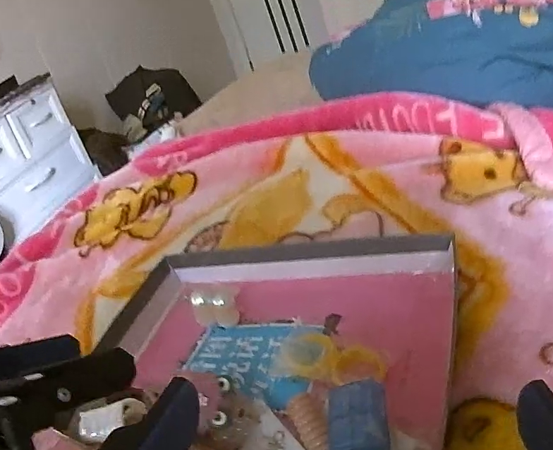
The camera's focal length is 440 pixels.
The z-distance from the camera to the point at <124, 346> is 15.6 in.
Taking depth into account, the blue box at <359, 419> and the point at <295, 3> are 134.0 in apart.
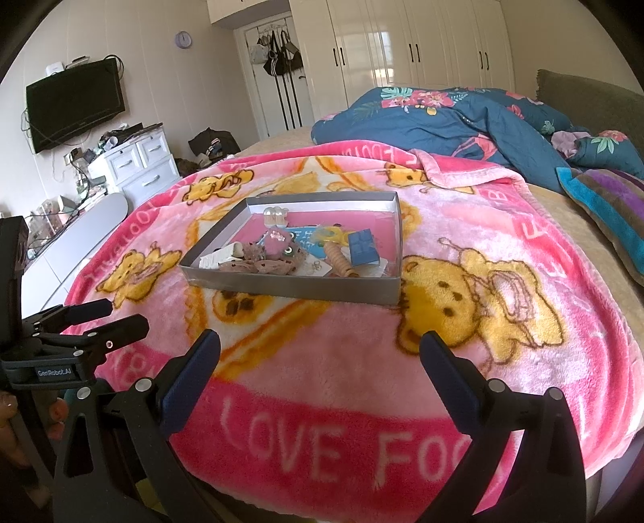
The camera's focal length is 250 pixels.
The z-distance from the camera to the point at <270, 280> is 11.1 in.
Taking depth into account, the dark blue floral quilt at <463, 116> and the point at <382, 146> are 10.2 in apart.
